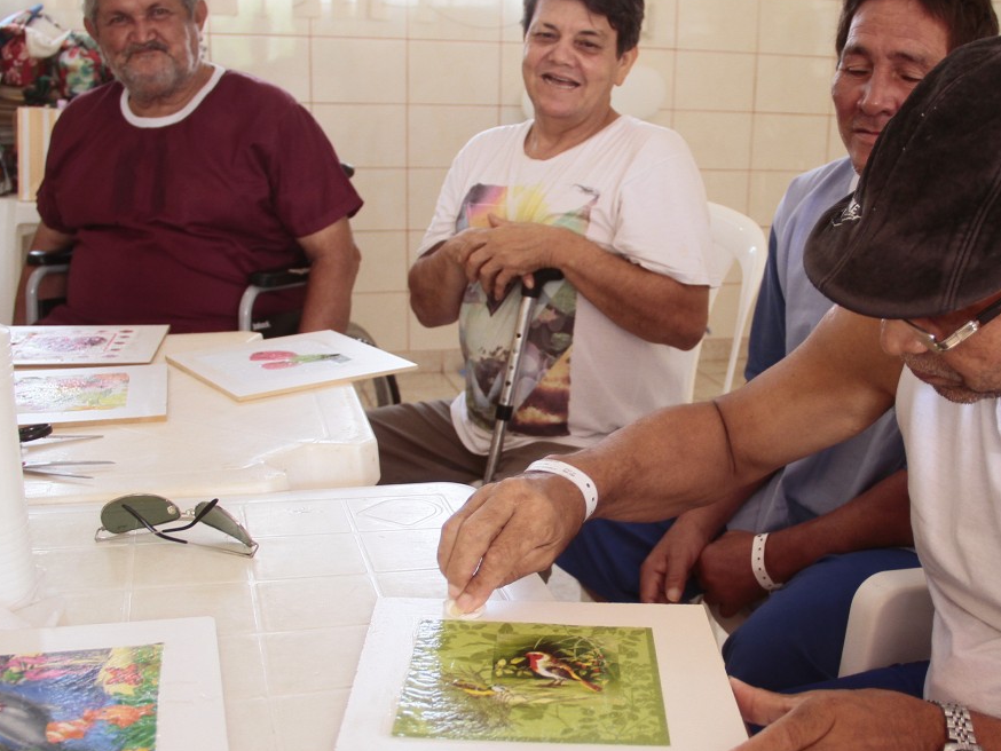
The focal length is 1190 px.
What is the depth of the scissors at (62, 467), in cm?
133.8
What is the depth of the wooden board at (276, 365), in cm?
173.6
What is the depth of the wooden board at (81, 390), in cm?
157.7
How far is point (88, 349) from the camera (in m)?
1.853
